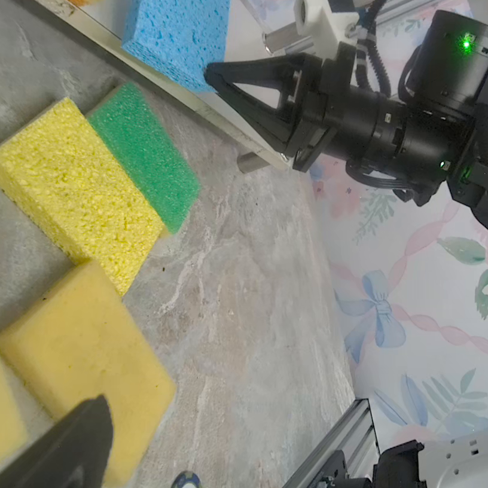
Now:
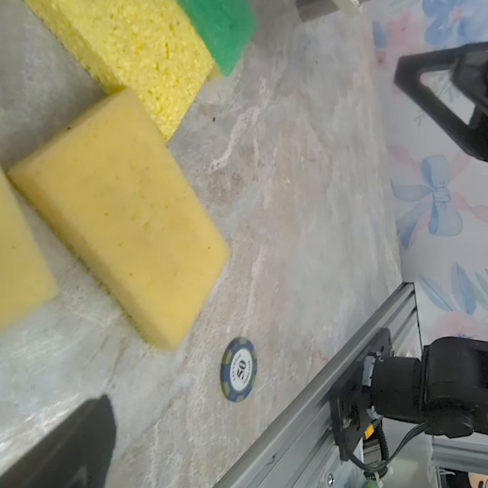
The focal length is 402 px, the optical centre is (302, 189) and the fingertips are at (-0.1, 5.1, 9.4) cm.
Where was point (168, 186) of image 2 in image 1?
[122, 335]
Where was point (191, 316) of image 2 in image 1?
[139, 453]
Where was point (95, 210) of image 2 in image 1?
[61, 364]
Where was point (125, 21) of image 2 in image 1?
[93, 208]
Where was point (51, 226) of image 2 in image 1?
[24, 382]
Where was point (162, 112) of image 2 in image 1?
[120, 273]
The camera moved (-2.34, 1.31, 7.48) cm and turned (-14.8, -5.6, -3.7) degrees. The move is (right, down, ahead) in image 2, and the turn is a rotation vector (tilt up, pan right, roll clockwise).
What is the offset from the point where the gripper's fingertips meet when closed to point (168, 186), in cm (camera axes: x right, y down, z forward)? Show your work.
In image 1: (122, 335)
Lens distortion: small, but non-square pixels can throw off triangulation
Depth ≈ 22.6 cm
Right of the camera = (x − centre x) × depth ÷ focal length = (168 − 302) × 22.6 ÷ 402 = -7.5 cm
Down from the camera = (y − centre y) × depth ÷ focal length = (186 − 189) × 22.6 ÷ 402 = -0.2 cm
From the fingertips = (right, down, depth) − fingertips = (-7.5, -0.2, 22.6) − (-0.1, 5.1, 9.4) = (-7.4, -5.3, 13.2) cm
Between the fingers? no
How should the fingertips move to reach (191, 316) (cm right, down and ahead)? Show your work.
In image 1: (139, 453)
Lens distortion: small
Without the rotation = (139, 453) rotated by (14.8, 5.6, 3.7) degrees = (188, 310)
Parallax in y = 310 − 316 = -6 px, too small to triangulate
Depth ≈ 23.0 cm
Right of the camera ≈ -6.3 cm
Down from the camera ≈ 6.8 cm
From the fingertips = (right, down, depth) − fingertips = (-6.3, 6.8, 23.0) − (-0.1, 5.1, 9.4) = (-6.2, 1.7, 13.6) cm
Between the fingers? no
